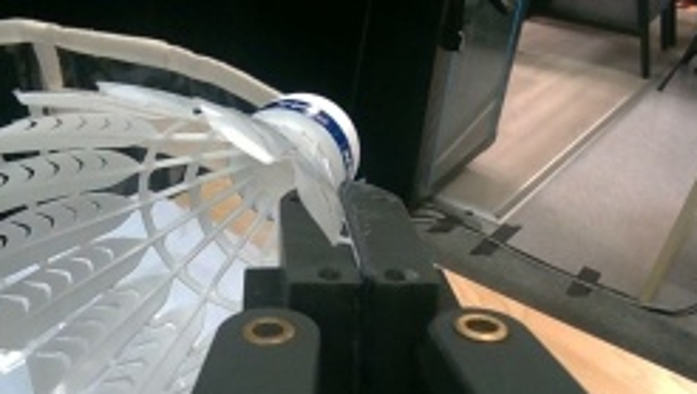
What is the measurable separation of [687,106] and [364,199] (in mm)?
3020

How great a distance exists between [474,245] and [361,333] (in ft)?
5.633

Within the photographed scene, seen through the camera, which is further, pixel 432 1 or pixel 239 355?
pixel 432 1

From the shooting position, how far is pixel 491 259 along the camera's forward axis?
171.7cm

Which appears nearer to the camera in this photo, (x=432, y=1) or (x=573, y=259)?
(x=432, y=1)

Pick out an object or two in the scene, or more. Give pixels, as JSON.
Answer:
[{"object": "shuttlecock", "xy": [117, 236]}]

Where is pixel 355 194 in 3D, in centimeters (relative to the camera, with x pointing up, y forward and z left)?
(0.0, 13.0, -0.1)

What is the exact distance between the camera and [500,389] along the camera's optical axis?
0.065m

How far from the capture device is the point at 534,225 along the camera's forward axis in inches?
73.68

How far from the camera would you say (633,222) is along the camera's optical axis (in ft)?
6.331

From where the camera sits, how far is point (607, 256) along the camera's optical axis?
1.765 metres

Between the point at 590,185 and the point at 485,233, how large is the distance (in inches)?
20.27

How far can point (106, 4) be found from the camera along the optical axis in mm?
1086

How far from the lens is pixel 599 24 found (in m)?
3.260

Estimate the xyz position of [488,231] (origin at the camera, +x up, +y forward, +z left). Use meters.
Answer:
(-0.103, 1.833, -0.403)

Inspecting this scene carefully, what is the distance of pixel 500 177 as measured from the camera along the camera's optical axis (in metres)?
2.111

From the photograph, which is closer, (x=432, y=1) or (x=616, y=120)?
(x=432, y=1)

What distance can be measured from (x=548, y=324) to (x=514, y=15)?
5.157 ft
